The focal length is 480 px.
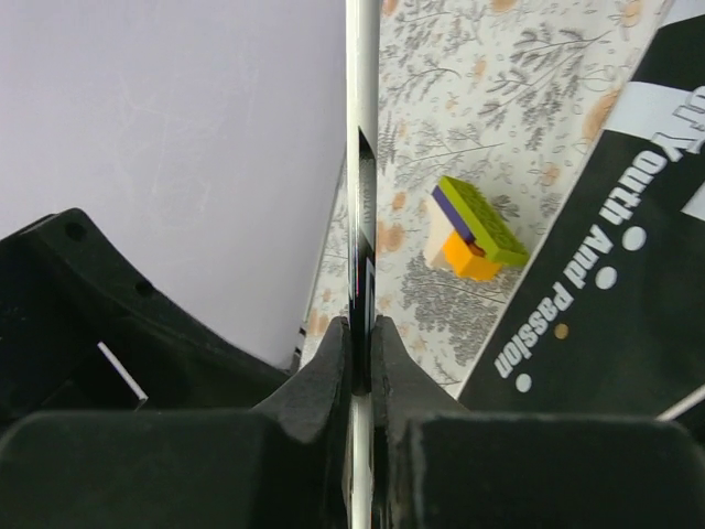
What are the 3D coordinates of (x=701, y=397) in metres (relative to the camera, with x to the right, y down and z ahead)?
(0.148, 0.056, 0.196)

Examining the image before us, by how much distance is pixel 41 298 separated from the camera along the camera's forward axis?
0.552 ft

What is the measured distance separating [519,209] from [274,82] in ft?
1.47

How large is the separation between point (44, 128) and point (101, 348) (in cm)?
49.3

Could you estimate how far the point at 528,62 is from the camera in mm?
363

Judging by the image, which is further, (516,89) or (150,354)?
(516,89)

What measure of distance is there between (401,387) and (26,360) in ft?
0.44

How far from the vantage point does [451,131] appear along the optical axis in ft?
1.43

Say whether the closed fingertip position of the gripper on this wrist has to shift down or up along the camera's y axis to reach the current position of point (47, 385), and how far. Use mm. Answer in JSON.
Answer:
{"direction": "down", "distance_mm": 21}

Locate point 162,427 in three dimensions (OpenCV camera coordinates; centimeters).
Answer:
(-1.4, 1.2, 3.4)

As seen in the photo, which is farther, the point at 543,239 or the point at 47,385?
the point at 543,239

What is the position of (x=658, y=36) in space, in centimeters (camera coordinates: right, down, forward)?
(16.8, -12.5, 25.6)

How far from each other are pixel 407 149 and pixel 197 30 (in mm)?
332

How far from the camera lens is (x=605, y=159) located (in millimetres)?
265

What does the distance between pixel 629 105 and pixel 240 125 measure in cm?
51.4

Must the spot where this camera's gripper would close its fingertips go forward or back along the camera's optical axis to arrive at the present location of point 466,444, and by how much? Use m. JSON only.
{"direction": "back", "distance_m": 0.117}

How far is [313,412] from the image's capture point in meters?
0.08

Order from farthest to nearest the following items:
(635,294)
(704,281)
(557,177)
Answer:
1. (557,177)
2. (635,294)
3. (704,281)

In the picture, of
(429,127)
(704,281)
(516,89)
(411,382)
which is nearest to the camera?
(411,382)

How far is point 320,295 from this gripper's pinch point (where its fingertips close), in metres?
0.48

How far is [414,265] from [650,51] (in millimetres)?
250

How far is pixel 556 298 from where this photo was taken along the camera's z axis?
274 millimetres

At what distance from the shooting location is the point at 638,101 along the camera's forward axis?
10.01 inches

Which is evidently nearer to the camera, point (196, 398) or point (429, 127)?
point (196, 398)

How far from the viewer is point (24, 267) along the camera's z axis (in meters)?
0.17

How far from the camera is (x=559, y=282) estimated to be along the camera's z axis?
276mm

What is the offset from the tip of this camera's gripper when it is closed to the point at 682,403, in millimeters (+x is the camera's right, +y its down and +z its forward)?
(140, 41, 52)
